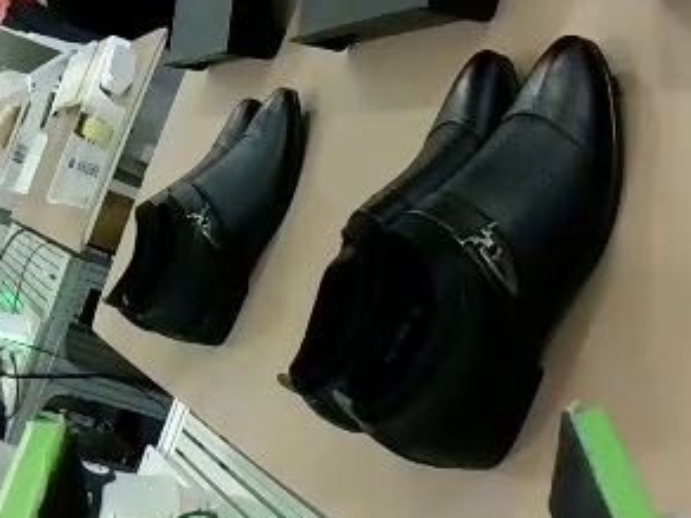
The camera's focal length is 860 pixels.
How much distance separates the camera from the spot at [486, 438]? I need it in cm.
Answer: I'd say 47.2 centimetres.
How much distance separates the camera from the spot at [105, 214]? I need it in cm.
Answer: I'd say 206.4 centimetres.
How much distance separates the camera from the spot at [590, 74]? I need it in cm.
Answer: I'd say 48.9 centimetres.
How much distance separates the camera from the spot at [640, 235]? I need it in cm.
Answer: I'd say 45.8 centimetres.
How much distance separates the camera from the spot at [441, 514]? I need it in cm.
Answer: I'd say 51.3 centimetres.
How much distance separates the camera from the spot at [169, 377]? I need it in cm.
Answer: I'd say 91.6 centimetres.
